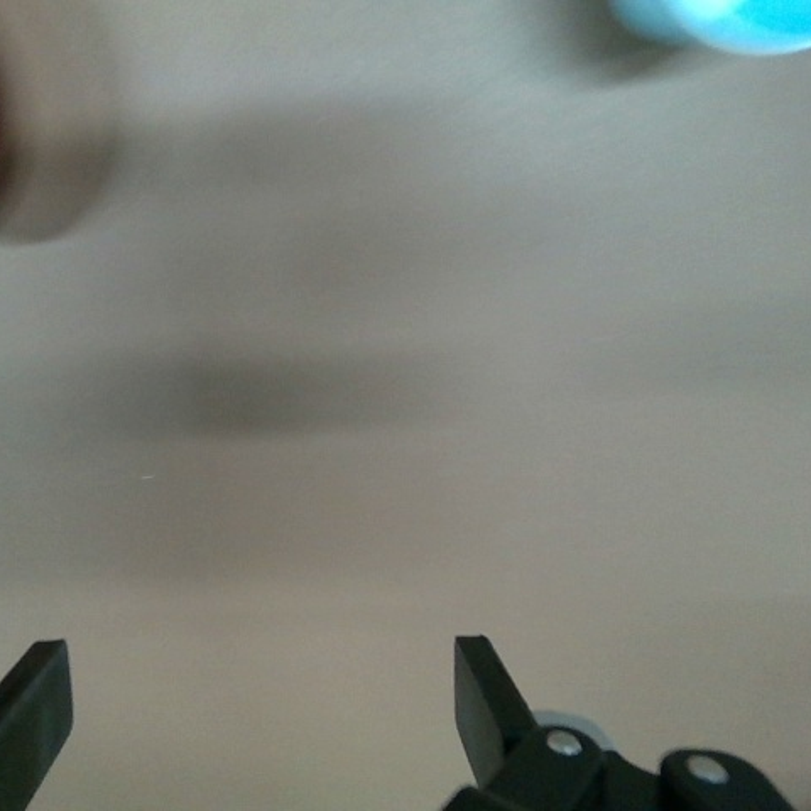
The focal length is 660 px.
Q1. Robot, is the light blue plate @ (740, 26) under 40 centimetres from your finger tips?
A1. Yes.

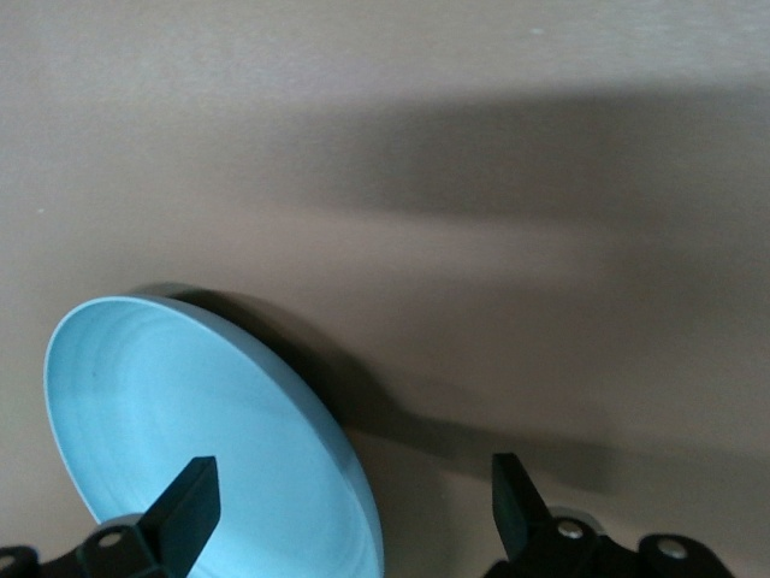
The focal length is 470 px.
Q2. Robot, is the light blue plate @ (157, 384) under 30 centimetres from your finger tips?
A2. Yes.

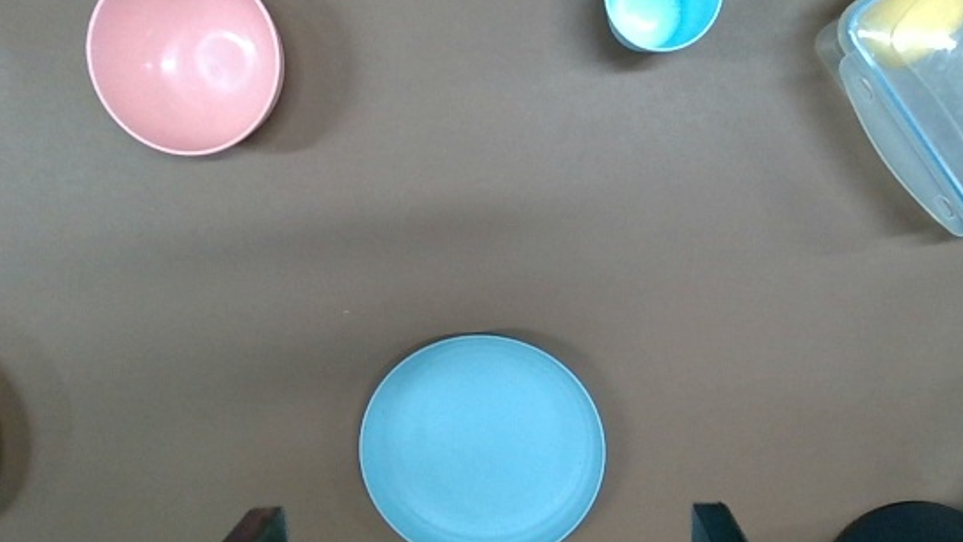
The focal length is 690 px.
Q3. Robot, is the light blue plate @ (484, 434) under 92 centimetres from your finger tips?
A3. Yes.

